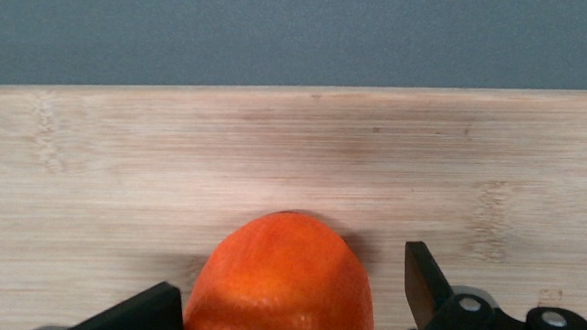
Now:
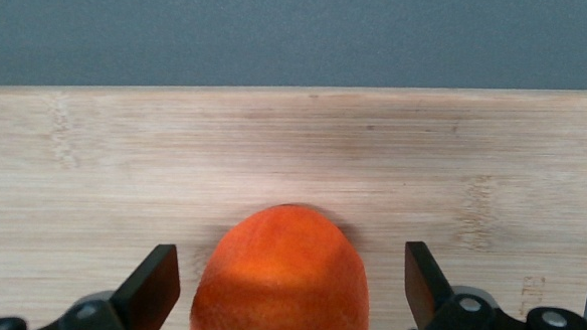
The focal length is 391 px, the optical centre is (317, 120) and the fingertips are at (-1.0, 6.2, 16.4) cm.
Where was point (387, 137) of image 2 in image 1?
[394, 140]
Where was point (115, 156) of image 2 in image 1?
[103, 160]
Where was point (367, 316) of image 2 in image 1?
out of view
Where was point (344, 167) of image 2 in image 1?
[348, 172]
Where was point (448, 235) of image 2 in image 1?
[459, 245]
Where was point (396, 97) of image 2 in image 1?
[404, 97]
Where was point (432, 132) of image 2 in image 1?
[443, 134]
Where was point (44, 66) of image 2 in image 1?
[29, 64]
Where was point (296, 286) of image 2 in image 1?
[294, 301]
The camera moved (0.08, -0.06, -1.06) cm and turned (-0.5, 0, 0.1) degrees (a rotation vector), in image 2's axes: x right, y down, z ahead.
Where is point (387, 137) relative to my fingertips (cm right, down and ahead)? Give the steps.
Match in image 1: (394, 140)
Lens distortion: small
Without the rotation = (394, 140) rotated by (0.5, 0, -0.1) degrees = (394, 136)
Shift in x = 394 - 387 = 7 px, too small to triangulate
Depth by eye ≈ 16.4 cm
Right of the camera = (x - centre x) * depth / focal length = (387 - 317) * 16.4 / 391 = 2.9 cm
Down from the camera = (y - centre y) * depth / focal length = (137 - 120) * 16.4 / 391 = 0.7 cm
From the fingertips = (right, down, depth) - fingertips = (2.9, 0.7, 16.4) - (-1.0, 6.2, 16.4) = (3.9, -5.5, 0.0) cm
Is that point where the fingertips would close? no
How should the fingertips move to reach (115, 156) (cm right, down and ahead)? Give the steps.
Match in image 1: (103, 160)
Lens distortion: small
Without the rotation = (103, 160) rotated by (0.5, 0, -0.1) degrees = (103, 157)
Shift in x = 103 - 115 = -12 px
Pixels from centre = 103 - 317 = -214 px
Depth = (focal length * move right - pixels from centre * move ahead) / shift = (391 * 0.08 - (-214) * (-1.06)) / (-12) = (31.28 - 226.84) / (-12) = -195.56 / (-12) = 16.3 cm
Right of the camera = (x - centre x) * depth / focal length = (115 - 317) * 16.3 / 391 = -8.4 cm
Down from the camera = (y - centre y) * depth / focal length = (156 - 120) * 16.3 / 391 = 1.5 cm
From the fingertips = (right, down, depth) - fingertips = (-8.4, 1.5, 16.3) - (-1.0, 6.2, 16.4) = (-7.4, -4.7, -0.1) cm
Is that point where the fingertips would close? no
